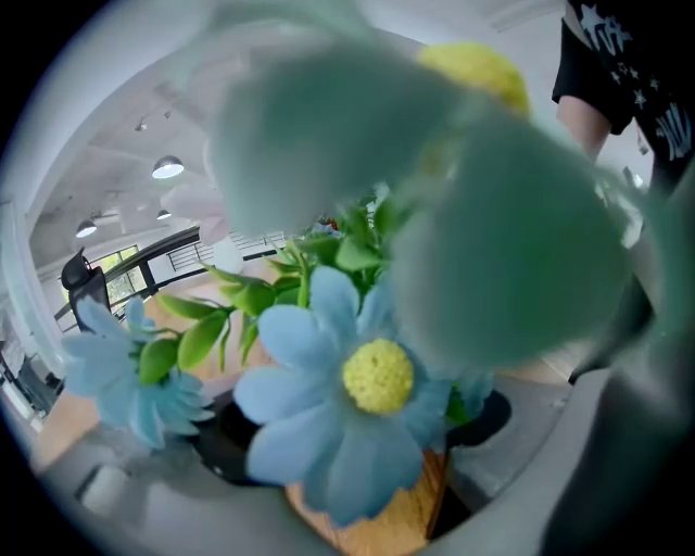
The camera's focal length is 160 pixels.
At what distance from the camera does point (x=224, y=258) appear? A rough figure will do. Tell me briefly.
The camera is separated from point (x=224, y=258) by 47 centimeters.
